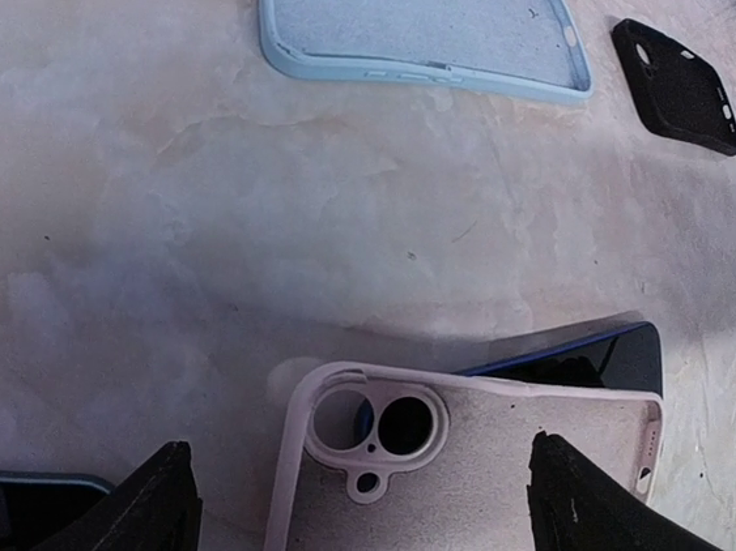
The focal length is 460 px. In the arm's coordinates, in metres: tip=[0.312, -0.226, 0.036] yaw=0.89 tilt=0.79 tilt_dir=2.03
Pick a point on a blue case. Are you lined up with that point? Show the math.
Blue case: at (434, 16)
Going straight down, the gripper lands at: (335, 451)
Error right in the image ≈ 0.045 m
Error up in the image ≈ 0.155 m
Image right, in the arm's axes = (cos(yaw), sin(yaw)) = (cos(0.89), sin(0.89)) = (0.629, 0.777)
Image up, in the arm's axes = (-sin(yaw), cos(yaw)) = (-0.777, 0.629)
Move = error right × image right + error up × image up = 0.045 × (0.629, 0.777) + 0.155 × (-0.777, 0.629) = (-0.092, 0.132) m
New position = tip + move = (0.312, -0.226) + (-0.092, 0.132) = (0.220, -0.094) m
Distance to move = √((-0.092)² + 0.132²) = 0.161 m
Lined up (within 0.02 m)? 0.161 ≥ 0.02, so no
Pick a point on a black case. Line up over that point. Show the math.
Black case: at (676, 88)
Going straight down, the gripper lands at: (335, 451)
Error right in the image ≈ 0.232 m
Error up in the image ≈ 0.174 m
Image right, in the arm's axes = (cos(yaw), sin(yaw)) = (cos(0.89), sin(0.89)) = (0.629, 0.777)
Image up, in the arm's axes = (-sin(yaw), cos(yaw)) = (-0.777, 0.629)
Move = error right × image right + error up × image up = 0.232 × (0.629, 0.777) + 0.174 × (-0.777, 0.629) = (0.011, 0.290) m
New position = tip + move = (0.312, -0.226) + (0.011, 0.290) = (0.323, 0.064) m
Distance to move = √(0.011² + 0.290²) = 0.290 m
Already lined up (within 0.02 m)? 0.290 ≥ 0.02, so no
